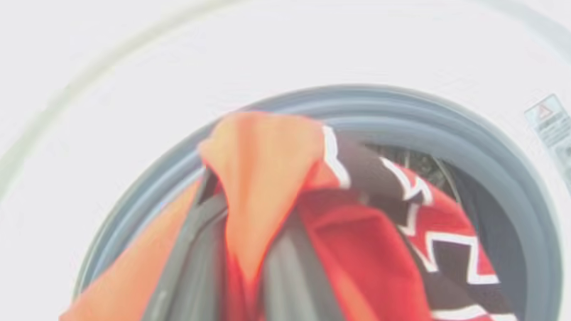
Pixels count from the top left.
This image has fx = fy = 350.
[request] Of pixel 537,94 and pixel 365,1, which sits deeper in the scene?
A: pixel 537,94 B: pixel 365,1
[reply] A
[request] Of pixel 101,173 and pixel 463,146, which sits deeper in the scene?
A: pixel 101,173 B: pixel 463,146
[reply] B
[request] From this vantage point, how far off is pixel 466,33?
A: 0.212 meters B: 1.442 meters C: 0.761 meters D: 0.401 meters
[reply] A
[request] Range to pixel 193,111?
A: 0.200 meters B: 0.141 meters
[reply] A
[request] Between pixel 466,33 and pixel 193,111, what's the distance?
A: 0.168 meters B: 0.087 meters C: 0.045 meters
[reply] A
[request] How far is pixel 116,219 away from pixel 463,146?
A: 0.152 meters B: 0.327 meters C: 0.223 meters D: 0.104 meters
[reply] C
[request] Give me the depth of pixel 116,219.
A: 0.031 meters B: 0.111 meters C: 0.212 meters D: 0.058 meters
[reply] C
